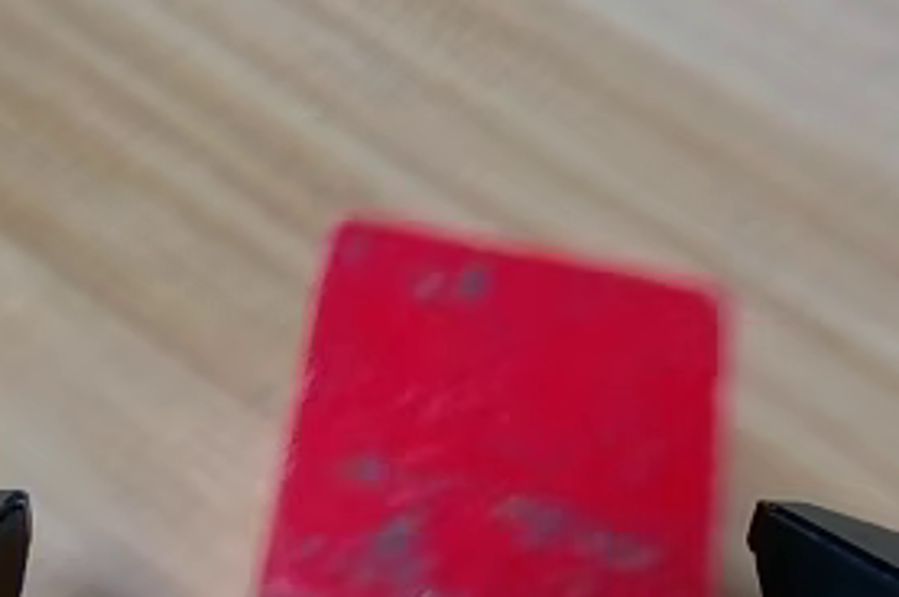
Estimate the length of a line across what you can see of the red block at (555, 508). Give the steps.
Physical span ~ 3.7 cm
Edges: (288, 456), (712, 539)
Span in pixels = sqrt((712 - 288)**2 + (539 - 456)**2) = 432 px
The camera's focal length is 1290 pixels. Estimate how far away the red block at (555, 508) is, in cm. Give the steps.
Distance from the camera = focal length * physical span / span in pixels = 1290 * 3.7 / 432 = 11.0 cm
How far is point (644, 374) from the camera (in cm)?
11.6
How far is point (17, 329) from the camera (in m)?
0.157
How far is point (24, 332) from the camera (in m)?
0.157
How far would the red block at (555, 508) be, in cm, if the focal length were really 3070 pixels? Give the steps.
Distance from the camera = focal length * physical span / span in pixels = 3070 * 3.7 / 432 = 26.3 cm
